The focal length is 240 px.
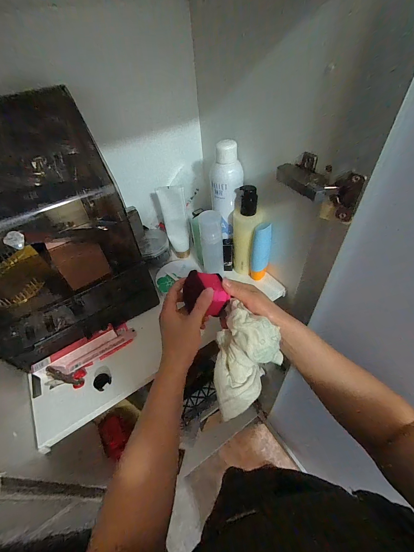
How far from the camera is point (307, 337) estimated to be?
345mm

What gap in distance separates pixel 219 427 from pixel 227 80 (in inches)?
48.62

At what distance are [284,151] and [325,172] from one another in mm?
74

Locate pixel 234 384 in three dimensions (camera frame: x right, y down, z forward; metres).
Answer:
(0.038, 0.149, 0.334)

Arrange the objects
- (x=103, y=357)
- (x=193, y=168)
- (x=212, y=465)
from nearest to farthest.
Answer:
(x=103, y=357), (x=193, y=168), (x=212, y=465)

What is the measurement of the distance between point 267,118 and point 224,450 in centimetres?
124.0

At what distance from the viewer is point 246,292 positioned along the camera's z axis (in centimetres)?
35.8

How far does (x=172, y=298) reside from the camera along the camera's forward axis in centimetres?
35.8

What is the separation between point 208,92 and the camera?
1.365ft

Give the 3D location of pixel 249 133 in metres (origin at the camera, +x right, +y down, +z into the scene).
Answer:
(0.067, -0.225, 0.384)

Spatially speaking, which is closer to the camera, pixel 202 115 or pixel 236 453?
pixel 202 115

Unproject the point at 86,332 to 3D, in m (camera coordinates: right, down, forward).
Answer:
(-0.196, 0.093, 0.396)

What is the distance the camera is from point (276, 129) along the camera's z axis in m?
0.338

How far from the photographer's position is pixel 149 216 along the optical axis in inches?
20.65

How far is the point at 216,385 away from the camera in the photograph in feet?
1.075

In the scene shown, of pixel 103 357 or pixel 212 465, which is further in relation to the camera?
pixel 212 465

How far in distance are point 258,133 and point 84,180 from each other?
276 millimetres

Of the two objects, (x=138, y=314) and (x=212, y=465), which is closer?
(x=138, y=314)

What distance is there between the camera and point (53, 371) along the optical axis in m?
0.377

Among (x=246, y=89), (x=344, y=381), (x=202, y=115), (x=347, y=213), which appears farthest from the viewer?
(x=202, y=115)

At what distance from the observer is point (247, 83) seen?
1.154ft

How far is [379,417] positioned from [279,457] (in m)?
0.975

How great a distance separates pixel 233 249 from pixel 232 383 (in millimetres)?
244
